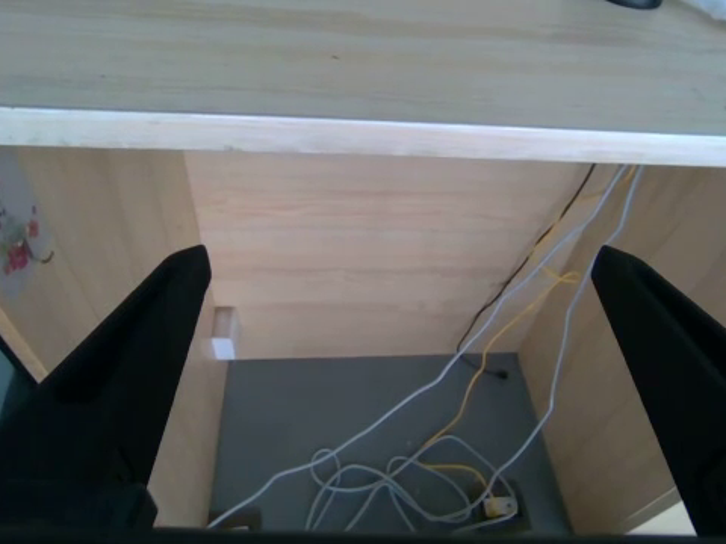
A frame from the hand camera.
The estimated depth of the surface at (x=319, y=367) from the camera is 50 inches.
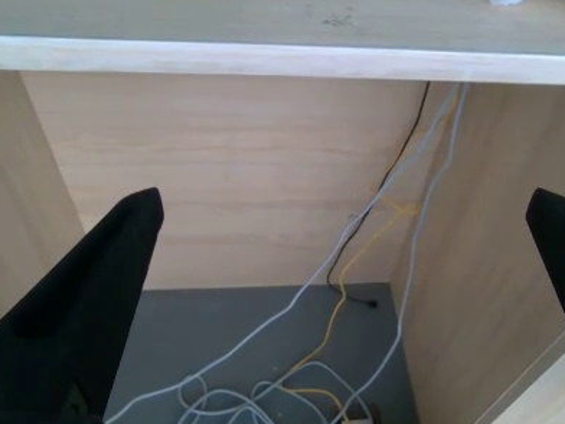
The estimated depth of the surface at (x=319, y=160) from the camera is 40 inches.
